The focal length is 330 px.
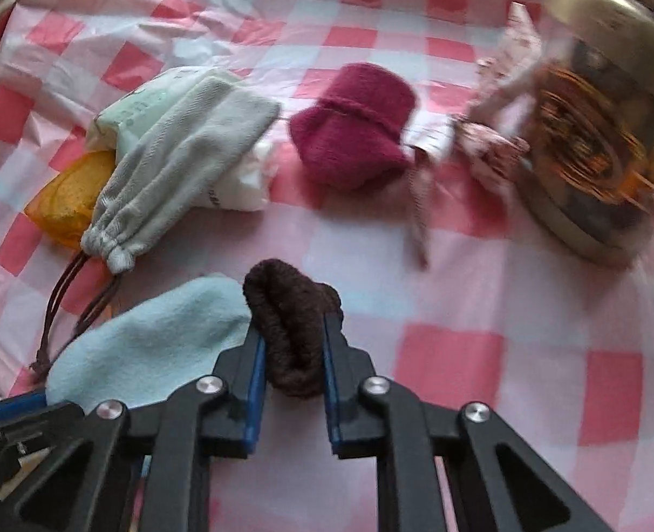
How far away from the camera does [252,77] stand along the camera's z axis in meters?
0.276

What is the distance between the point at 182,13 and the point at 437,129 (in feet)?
1.162

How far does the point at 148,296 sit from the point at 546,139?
0.242m

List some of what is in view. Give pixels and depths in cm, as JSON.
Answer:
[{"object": "dark brown knitted cuff", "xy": [291, 317], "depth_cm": 10.7}]

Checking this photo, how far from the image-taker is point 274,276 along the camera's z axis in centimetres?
11.4

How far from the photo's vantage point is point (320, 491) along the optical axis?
0.401ft

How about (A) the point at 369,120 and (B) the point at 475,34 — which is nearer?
(A) the point at 369,120

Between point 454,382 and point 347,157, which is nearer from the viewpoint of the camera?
point 454,382

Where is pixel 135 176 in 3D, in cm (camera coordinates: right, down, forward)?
(-10.3, -4.7, 15.4)

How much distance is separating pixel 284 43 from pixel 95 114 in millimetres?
221

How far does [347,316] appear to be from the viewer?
0.527 ft

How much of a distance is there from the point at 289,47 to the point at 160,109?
186 millimetres

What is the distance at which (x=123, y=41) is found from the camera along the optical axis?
25.0 centimetres

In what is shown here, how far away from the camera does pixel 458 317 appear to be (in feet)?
0.510

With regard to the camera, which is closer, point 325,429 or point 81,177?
point 325,429

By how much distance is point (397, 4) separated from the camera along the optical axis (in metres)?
0.326

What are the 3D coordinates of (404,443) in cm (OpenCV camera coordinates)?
(1.7, 3.7, 6.2)

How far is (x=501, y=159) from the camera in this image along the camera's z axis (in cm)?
16.0
